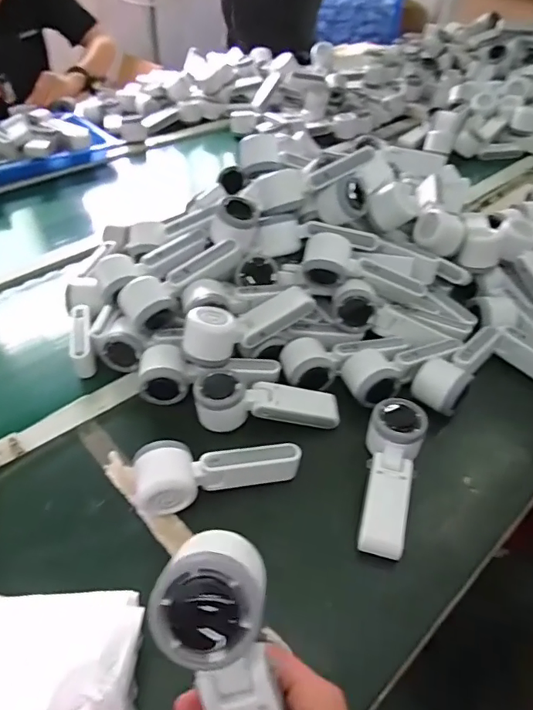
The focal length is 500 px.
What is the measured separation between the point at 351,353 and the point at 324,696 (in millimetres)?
395

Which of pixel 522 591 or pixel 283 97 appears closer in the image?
pixel 522 591

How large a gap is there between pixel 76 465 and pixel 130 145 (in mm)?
921

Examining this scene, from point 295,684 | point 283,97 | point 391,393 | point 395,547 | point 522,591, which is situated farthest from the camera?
point 283,97

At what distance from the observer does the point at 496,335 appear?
0.66 m

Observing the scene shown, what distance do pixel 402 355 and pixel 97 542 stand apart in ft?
1.35

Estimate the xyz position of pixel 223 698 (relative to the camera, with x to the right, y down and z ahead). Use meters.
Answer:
(-0.024, 0.190, 0.274)

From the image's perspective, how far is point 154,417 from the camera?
0.59 metres

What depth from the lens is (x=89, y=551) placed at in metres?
0.48

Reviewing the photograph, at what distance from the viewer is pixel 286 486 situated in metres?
0.54

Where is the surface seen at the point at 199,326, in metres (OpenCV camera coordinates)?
(-0.077, -0.033, 0.573)

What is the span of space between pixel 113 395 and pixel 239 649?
1.357 ft

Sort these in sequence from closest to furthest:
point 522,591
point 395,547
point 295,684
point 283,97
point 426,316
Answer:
point 295,684, point 395,547, point 426,316, point 522,591, point 283,97

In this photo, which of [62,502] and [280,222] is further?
[280,222]

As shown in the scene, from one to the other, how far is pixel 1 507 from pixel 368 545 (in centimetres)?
36.7

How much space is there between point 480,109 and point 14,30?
1311mm

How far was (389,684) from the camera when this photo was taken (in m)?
0.40

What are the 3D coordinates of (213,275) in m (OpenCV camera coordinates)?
(-0.069, -0.104, 0.650)

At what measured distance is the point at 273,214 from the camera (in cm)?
68.0

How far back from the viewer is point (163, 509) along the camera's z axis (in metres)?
0.49

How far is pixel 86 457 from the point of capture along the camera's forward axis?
21.50 inches

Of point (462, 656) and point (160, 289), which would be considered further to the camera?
point (462, 656)

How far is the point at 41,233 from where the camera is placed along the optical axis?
1.10m
